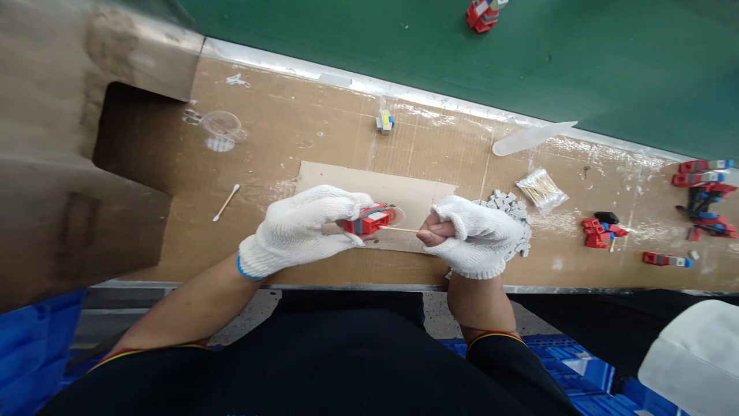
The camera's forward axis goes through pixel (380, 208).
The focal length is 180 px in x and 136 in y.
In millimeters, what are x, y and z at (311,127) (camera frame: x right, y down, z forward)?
(-97, -153, 256)

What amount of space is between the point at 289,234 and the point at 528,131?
1.153 feet

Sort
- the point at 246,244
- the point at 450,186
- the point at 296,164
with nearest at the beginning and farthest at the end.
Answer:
the point at 246,244 → the point at 296,164 → the point at 450,186

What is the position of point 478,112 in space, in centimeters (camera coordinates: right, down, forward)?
(16.8, -21.7, 30.7)

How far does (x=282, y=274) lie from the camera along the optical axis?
26.4 centimetres

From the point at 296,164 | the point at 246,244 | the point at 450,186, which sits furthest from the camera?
the point at 450,186

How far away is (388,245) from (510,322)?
23.7cm

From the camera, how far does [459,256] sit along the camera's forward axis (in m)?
0.156

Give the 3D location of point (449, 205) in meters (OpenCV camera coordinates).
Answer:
(0.062, -0.004, 0.159)

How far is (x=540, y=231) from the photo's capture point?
34.6 cm

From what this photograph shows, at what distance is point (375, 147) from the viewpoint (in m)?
0.276

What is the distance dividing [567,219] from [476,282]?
12.09 inches

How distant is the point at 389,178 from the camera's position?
0.280 m

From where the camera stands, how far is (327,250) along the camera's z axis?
176 millimetres

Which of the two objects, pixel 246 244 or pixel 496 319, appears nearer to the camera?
pixel 246 244

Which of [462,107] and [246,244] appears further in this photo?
[462,107]

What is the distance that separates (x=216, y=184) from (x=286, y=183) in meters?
0.087

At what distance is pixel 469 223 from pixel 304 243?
14.2 centimetres

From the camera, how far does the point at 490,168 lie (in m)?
0.315

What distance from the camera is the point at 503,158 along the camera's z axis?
31.9cm

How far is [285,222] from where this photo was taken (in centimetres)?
13.7

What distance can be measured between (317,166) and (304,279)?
0.721ft
